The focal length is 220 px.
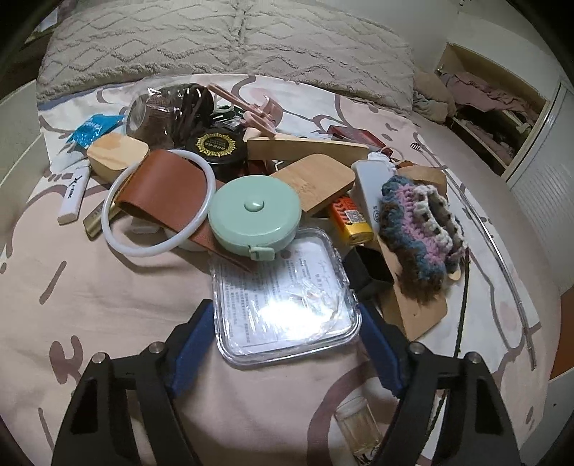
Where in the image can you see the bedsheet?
[90,287]

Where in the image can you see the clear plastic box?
[283,298]

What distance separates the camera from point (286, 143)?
0.159 metres

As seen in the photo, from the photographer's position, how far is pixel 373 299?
13.4 cm

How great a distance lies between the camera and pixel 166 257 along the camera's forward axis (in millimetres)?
119

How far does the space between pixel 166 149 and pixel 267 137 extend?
0.278 feet

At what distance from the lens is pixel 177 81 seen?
254 mm

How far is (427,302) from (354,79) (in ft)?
2.277

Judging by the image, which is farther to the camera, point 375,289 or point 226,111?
point 226,111

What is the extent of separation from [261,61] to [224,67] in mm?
110

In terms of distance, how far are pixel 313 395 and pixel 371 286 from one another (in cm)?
6.7

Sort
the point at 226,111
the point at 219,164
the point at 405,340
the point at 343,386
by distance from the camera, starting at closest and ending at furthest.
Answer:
the point at 405,340, the point at 343,386, the point at 219,164, the point at 226,111

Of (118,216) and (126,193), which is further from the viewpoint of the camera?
(118,216)

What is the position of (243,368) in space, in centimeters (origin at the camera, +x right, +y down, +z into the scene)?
(-2.0, 5.9, 9.4)

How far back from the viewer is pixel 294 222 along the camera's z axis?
10.8 cm

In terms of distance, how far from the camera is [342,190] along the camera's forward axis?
14.0cm

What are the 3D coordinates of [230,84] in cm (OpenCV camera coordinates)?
(-8.7, -26.2, 28.0)

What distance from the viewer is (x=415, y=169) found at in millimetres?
189

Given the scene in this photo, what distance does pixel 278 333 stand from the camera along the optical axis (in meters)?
0.099
